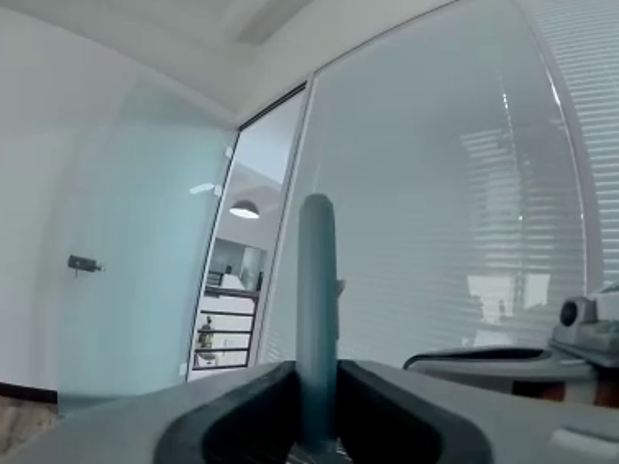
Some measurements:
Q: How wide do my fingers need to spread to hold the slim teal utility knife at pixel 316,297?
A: About 1.7cm.
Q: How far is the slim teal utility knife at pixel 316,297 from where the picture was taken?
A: Looks like 10.7cm.
